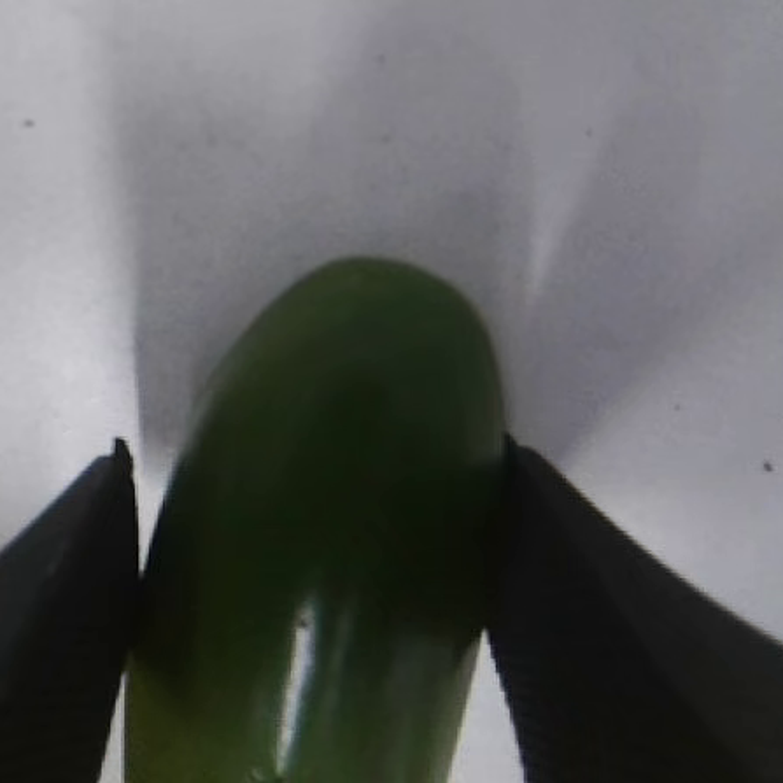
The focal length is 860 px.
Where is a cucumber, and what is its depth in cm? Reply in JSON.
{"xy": [305, 647], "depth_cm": 10.1}
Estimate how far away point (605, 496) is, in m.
0.132
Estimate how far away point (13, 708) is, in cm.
7.0
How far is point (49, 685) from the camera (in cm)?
8.0
